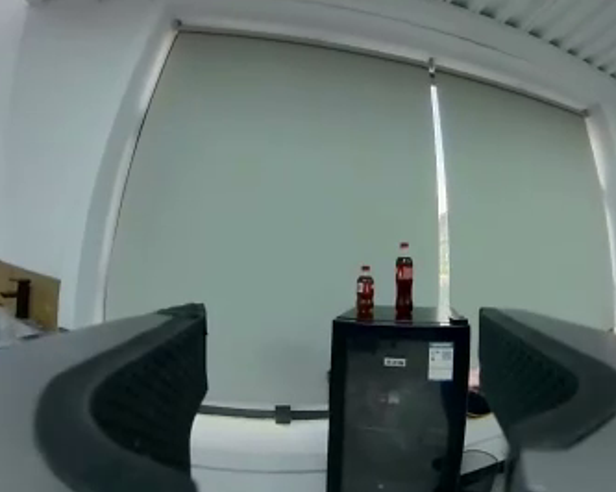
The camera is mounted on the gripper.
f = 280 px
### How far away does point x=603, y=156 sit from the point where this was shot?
around 156.0 centimetres

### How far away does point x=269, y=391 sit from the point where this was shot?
around 134.2 centimetres

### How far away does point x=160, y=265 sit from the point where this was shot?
around 132.2 centimetres

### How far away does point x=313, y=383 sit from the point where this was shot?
around 135.7 centimetres

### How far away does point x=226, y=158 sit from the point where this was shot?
around 137.6 centimetres

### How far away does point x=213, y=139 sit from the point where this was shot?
around 137.5 centimetres

